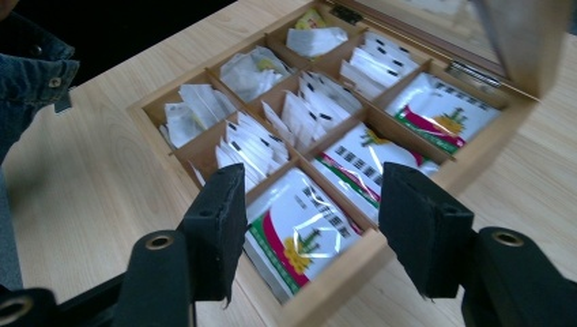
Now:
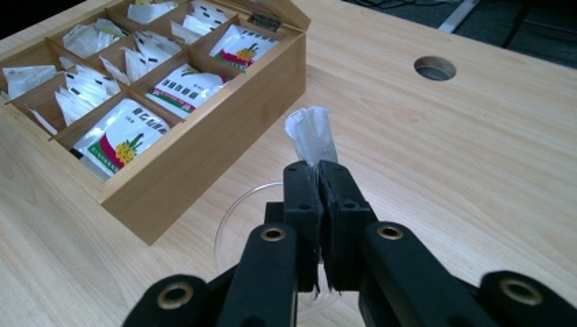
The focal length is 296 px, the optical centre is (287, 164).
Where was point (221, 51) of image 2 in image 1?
[405, 108]
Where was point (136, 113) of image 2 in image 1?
[308, 194]
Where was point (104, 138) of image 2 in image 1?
[267, 218]
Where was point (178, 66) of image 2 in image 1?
[353, 126]
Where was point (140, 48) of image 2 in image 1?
[307, 94]
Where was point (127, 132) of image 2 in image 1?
[298, 222]
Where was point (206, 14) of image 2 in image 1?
[381, 49]
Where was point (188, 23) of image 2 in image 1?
[359, 61]
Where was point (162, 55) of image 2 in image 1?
[336, 110]
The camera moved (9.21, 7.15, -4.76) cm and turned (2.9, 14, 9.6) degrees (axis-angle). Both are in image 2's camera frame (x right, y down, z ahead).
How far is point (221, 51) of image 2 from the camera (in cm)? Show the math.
Match in image 1: (405, 108)
Lens distortion: small
With the camera's turn undone = (405, 108) rotated by (-2.9, -14, -9.6) degrees = (318, 114)
Disparity in x = 318 - 221 = 97 px
Pixels from centre = 318 - 287 = 31 px
Depth = (focal length × move right - pixels from centre × move ahead) / disparity = (296 × 9.21 - 31 × (-4.76)) / 97 = (2726.16 - (-147.56)) / 97 = 2873.72 / 97 = 29.6 cm
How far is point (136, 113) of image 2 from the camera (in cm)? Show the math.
Match in image 1: (308, 194)
Lens distortion: small
With the camera's turn undone = (308, 194) rotated by (-2.9, -14, -9.6) degrees = (241, 212)
Disparity in x = 241 - 136 = 105 px
Pixels from centre = 241 - 287 = -46 px
Depth = (focal length × move right - pixels from centre × move ahead) / disparity = (296 × 9.21 - (-46) × (-4.76)) / 105 = (2726.16 - 218.96) / 105 = 2507.2 / 105 = 23.9 cm
